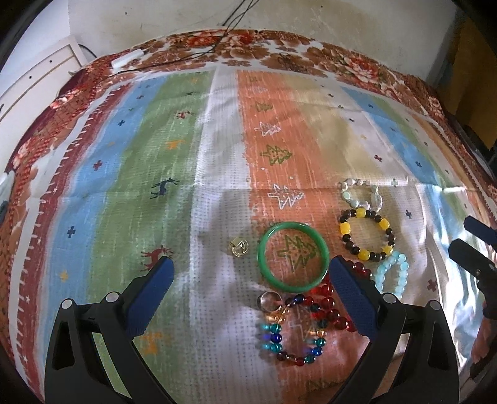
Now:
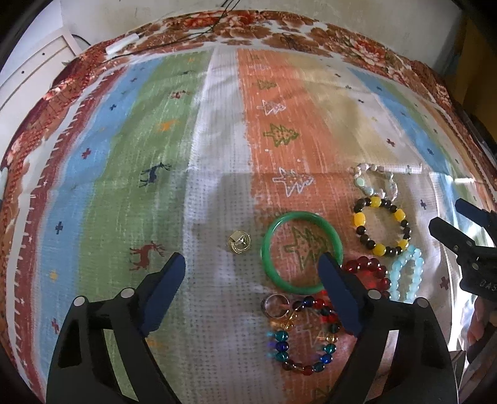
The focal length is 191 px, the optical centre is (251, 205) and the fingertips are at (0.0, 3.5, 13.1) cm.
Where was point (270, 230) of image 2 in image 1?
[265, 237]
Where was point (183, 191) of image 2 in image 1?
[190, 203]
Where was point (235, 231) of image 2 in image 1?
[235, 237]
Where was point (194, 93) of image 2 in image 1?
[198, 114]
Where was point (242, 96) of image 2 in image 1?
[242, 118]
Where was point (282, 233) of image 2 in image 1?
[275, 240]
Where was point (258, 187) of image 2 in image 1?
[255, 201]
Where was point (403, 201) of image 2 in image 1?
[388, 212]
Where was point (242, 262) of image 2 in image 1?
[241, 264]
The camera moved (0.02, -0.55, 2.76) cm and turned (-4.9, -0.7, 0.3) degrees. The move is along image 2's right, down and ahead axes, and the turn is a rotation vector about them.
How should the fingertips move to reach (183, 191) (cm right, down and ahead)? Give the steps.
Same point in image 1: (190, 203)
Lens distortion: small
With the camera's turn undone = (190, 203) rotated by (4.9, 0.7, -0.3) degrees = (192, 187)
Parallax in x = 192 − 183 = 9 px, too small to triangulate
Depth by eye ≈ 16.9 cm
Right of the camera ≈ -6.3 cm
Down from the camera ≈ -1.3 cm
Offset = (right, down, depth) − fingertips = (-6.3, -1.3, 16.9) − (0.0, 3.5, 13.1) = (-6.3, -4.8, 3.8) cm
Between the fingers? no
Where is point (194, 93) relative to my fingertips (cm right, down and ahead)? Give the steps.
Same point in image 1: (198, 114)
Lens distortion: too large to triangulate
Depth by eye ≈ 25.2 cm
Right of the camera ≈ -8.9 cm
Down from the camera ≈ -17.4 cm
Offset = (right, down, depth) − fingertips = (-8.9, -17.4, 25.2) − (0.0, 3.5, 13.1) = (-8.9, -20.9, 12.1) cm
Between the fingers? no
